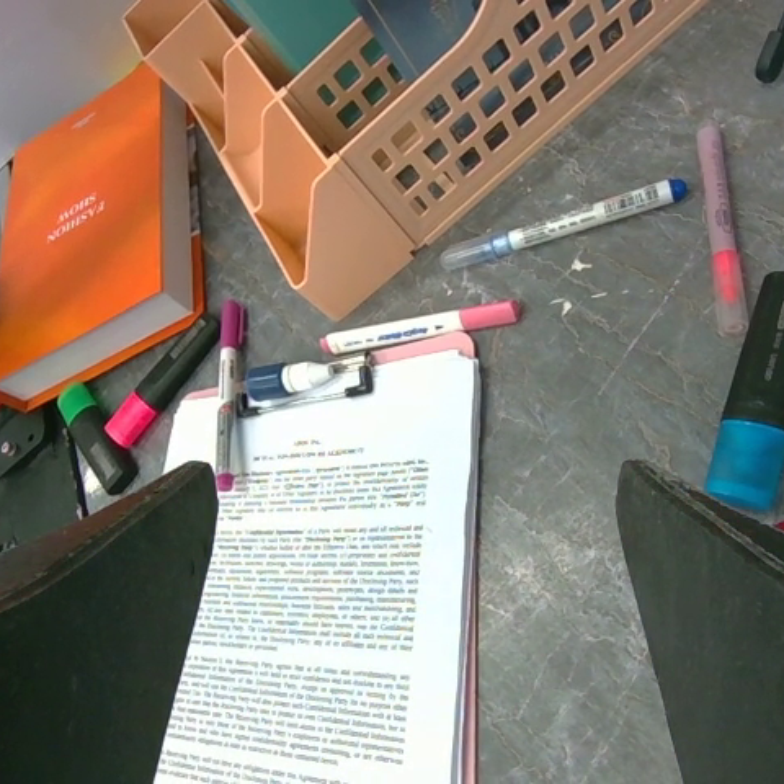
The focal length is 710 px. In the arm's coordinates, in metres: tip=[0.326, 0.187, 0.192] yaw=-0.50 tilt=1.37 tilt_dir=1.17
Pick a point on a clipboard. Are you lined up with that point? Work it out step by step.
Clipboard: pixel (458, 342)
Spot straight below the gripper: (609, 606)
Gap right in the picture: about -0.065 m
Gap up in the picture: about 0.144 m
Picture right, in the arm's axes = (cos(yaw), sin(yaw)) = (cos(-0.50), sin(-0.50)) = (0.878, -0.479)
Picture up, in the arm's axes = (-sin(yaw), cos(yaw)) = (0.479, 0.878)
Move = gap right * picture right + gap up * picture up = -0.065 * (0.878, -0.479) + 0.144 * (0.479, 0.878) = (0.012, 0.158) m
New position = tip + move = (0.326, 0.187) + (0.012, 0.158) = (0.338, 0.345) m
Length of the move = sqrt(0.012^2 + 0.158^2) = 0.158 m
Lined up (within 0.02 m)? 0.158 >= 0.02, so no
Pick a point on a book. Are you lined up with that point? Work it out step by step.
Book: pixel (102, 286)
Spot straight below the gripper: (609, 606)
Gap right in the picture: about -0.318 m
Gap up in the picture: about 0.234 m
Picture right, in the arm's axes = (cos(yaw), sin(yaw)) = (cos(-0.50), sin(-0.50)) = (0.878, -0.479)
Picture up, in the arm's axes = (-sin(yaw), cos(yaw)) = (0.479, 0.878)
Move = gap right * picture right + gap up * picture up = -0.318 * (0.878, -0.479) + 0.234 * (0.479, 0.878) = (-0.167, 0.358) m
New position = tip + move = (0.326, 0.187) + (-0.167, 0.358) = (0.159, 0.545) m
Length of the move = sqrt((-0.167)^2 + 0.358^2) = 0.395 m
Lined up (within 0.02 m)? 0.395 >= 0.02, so no
